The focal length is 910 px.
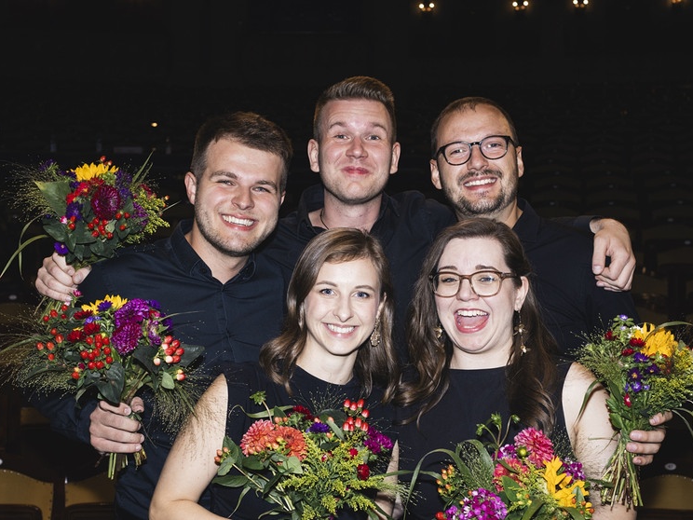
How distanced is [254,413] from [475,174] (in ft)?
4.41

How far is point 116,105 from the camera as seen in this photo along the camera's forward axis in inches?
740

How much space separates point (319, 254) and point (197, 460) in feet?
2.40

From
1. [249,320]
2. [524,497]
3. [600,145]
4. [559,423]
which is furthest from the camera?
[600,145]

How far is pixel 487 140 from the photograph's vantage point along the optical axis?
3.53 m

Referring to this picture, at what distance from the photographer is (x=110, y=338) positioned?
8.34 feet

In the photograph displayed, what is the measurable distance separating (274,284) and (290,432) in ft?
3.77

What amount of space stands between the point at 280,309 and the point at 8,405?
248 cm

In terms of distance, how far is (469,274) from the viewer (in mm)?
2894

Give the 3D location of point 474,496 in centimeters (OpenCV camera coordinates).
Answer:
(31, 57, 221)

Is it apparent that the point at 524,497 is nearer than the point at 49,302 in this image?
Yes

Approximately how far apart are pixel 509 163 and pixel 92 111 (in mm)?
16124

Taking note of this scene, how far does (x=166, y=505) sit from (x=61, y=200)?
3.83 ft

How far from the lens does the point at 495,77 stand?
21.6 metres

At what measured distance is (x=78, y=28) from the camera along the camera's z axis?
70.2 ft

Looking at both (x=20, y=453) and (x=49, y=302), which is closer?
(x=49, y=302)

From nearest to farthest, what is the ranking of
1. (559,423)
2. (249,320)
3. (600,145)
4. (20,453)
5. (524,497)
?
(524,497) → (559,423) → (249,320) → (20,453) → (600,145)

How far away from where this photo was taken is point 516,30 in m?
21.5

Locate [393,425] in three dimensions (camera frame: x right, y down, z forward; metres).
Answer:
(0.15, 0.52, 2.86)

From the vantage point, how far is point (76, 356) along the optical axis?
2.63 metres

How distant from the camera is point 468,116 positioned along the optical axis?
11.7ft

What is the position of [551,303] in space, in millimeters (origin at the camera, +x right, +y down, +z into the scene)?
(766, 162, 3379)
